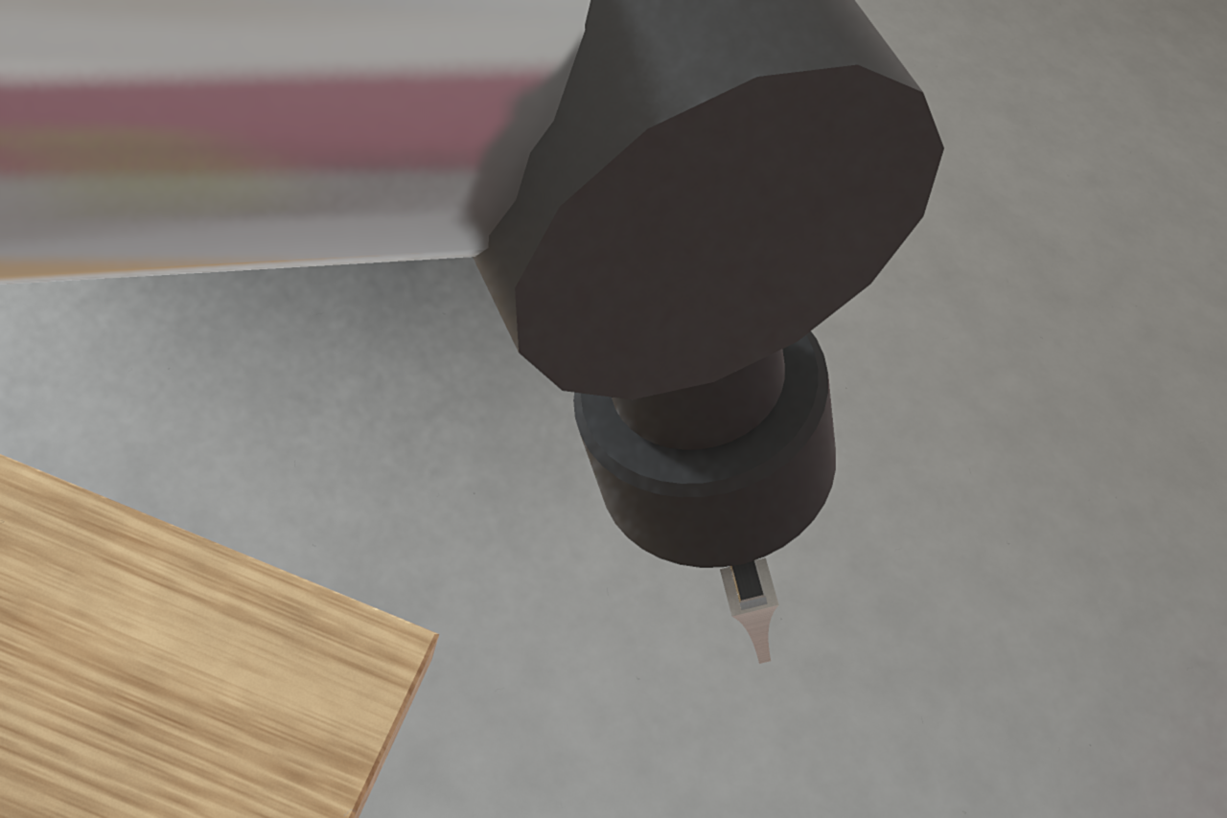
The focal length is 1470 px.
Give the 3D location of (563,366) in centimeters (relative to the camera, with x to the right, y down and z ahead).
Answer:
(-1.1, -0.9, 32.5)

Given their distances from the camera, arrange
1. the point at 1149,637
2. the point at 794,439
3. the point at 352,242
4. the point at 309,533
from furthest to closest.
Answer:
the point at 1149,637 > the point at 309,533 > the point at 794,439 > the point at 352,242

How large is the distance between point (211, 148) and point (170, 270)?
3.7 cm

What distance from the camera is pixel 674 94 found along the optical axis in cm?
27.4

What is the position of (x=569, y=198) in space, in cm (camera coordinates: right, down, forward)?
(-0.8, -4.0, 27.9)

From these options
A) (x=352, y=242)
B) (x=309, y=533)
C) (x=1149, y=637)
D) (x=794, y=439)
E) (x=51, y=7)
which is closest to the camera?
(x=51, y=7)

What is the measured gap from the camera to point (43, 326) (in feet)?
5.554

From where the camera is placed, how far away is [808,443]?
1.402ft

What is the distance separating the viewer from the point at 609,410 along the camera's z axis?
0.441 m

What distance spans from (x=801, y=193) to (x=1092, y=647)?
1.588 m

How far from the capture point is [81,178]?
0.778ft

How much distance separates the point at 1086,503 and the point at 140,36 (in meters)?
1.819

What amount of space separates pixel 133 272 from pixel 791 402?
21.5 centimetres

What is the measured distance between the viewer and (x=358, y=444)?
1696 mm

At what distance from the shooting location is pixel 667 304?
32.2 cm

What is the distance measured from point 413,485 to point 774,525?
4.157 feet

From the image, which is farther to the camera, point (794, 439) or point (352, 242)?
point (794, 439)

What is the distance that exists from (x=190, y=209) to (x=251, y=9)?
0.116 ft

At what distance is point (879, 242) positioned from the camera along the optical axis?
0.338 meters

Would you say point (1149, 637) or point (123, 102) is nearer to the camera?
point (123, 102)

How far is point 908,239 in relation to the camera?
2142mm

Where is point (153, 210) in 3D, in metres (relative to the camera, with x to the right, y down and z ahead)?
(-0.078, -0.034, 0.248)
